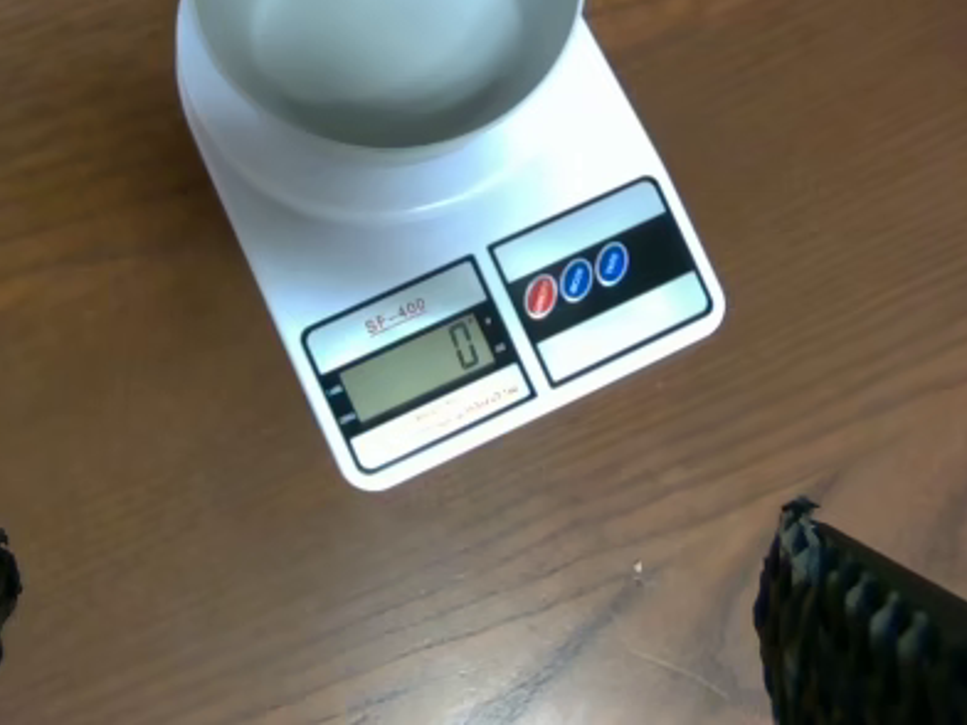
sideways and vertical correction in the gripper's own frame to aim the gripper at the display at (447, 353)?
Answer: 2.0 centimeters to the right; 7.4 centimeters down
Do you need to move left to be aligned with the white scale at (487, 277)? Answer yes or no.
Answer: no
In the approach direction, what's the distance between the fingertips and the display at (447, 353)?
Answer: about 17.1 centimeters
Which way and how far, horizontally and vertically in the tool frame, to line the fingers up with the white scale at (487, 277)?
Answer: 3.4 centimeters to the right; 5.2 centimeters down
